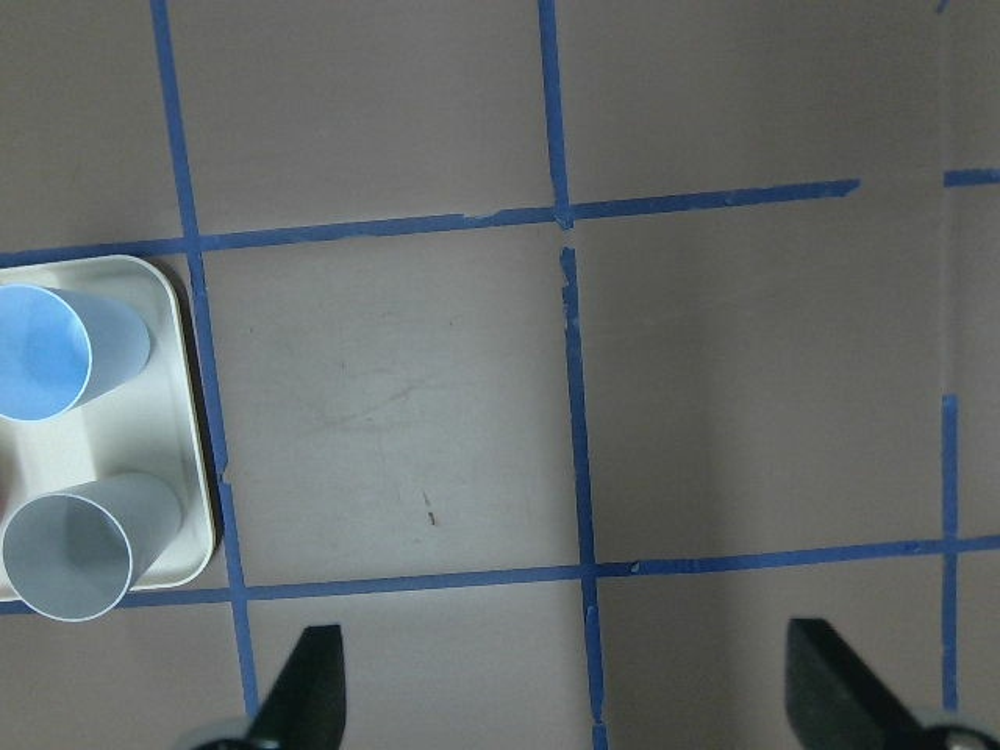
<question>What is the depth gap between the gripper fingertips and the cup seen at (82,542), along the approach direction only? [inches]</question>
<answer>11.6 in.</answer>
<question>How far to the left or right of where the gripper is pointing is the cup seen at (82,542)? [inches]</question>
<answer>Left: 11.3 in.</answer>
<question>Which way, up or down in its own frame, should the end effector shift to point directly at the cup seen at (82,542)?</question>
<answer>Down.</answer>
